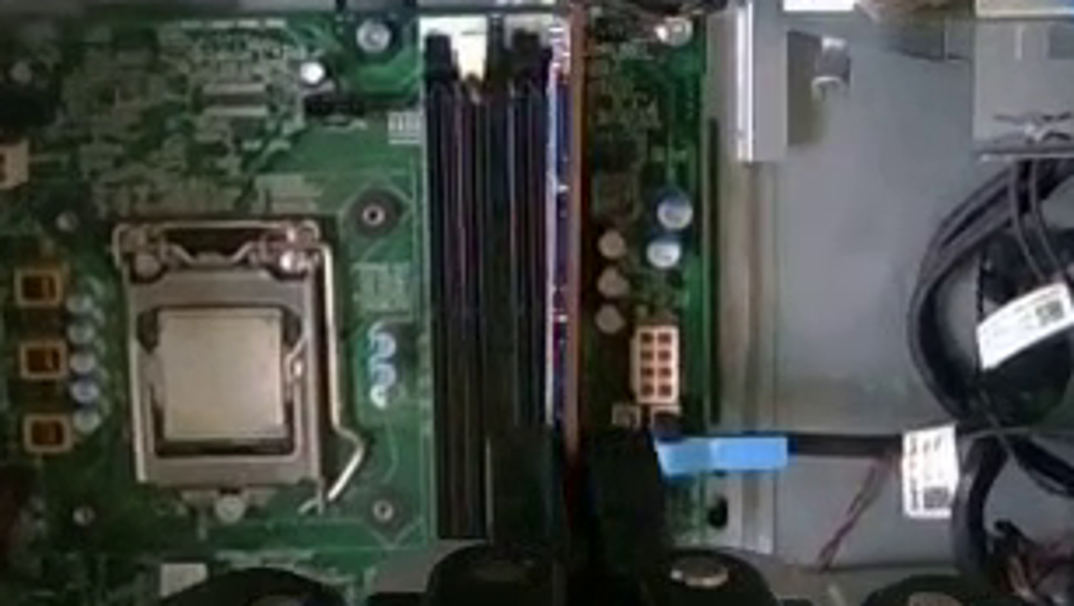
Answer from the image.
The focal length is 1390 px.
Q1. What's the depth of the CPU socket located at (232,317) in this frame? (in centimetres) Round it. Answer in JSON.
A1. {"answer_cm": 34}

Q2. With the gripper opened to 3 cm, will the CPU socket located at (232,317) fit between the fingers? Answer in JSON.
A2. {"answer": false}

